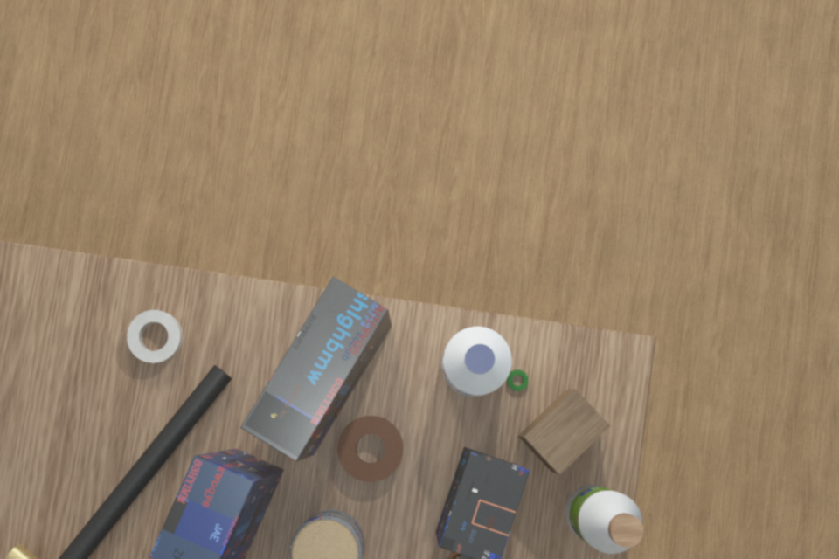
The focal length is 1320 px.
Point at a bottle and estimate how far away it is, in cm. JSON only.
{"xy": [476, 362], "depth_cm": 130.2}
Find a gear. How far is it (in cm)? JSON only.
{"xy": [512, 384], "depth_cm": 143.8}
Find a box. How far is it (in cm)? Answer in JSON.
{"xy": [481, 506], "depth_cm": 126.5}
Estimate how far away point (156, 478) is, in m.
1.433
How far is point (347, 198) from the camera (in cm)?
218.7
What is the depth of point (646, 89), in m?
2.210
